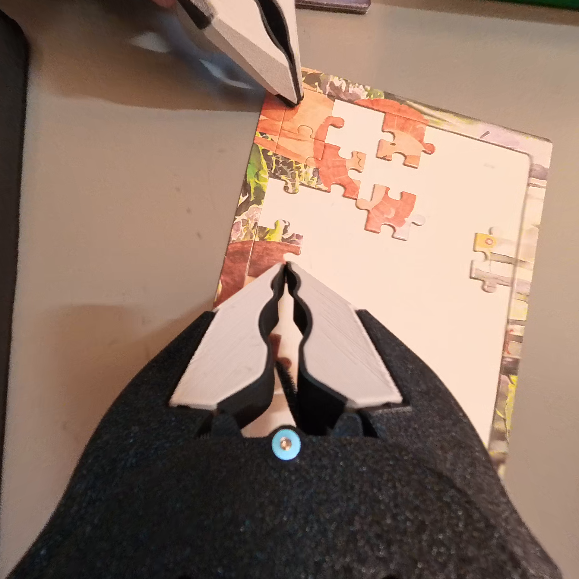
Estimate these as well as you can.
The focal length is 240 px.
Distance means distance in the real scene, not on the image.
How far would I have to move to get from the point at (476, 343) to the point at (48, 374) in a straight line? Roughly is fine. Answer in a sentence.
The distance separating the point at (476, 343) and the point at (48, 374) is roughly 0.28 m.
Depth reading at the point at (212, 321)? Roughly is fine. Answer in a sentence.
The camera is separated from the point at (212, 321) by 0.09 m.
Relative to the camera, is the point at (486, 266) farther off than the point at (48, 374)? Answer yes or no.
yes
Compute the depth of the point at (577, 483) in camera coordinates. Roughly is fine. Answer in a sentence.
Seen from the camera, the point at (577, 483) lies at a depth of 0.17 m.
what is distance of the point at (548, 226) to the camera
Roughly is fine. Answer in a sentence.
The distance from the camera to the point at (548, 226) is 0.18 m.
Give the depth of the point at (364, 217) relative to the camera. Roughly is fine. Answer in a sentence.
The distance between the lens and the point at (364, 217) is 0.17 m.
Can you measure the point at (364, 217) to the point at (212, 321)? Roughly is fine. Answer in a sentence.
Measured point to point, the point at (364, 217) and the point at (212, 321) are 0.13 m apart.
